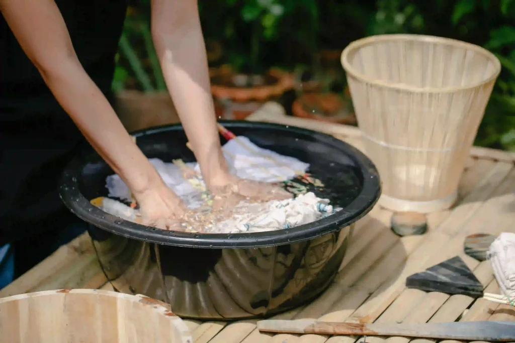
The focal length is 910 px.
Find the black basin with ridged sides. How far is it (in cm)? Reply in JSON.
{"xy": [228, 257], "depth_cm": 133.6}
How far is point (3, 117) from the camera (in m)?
1.555
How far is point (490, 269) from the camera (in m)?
1.552
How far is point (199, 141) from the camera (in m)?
1.550
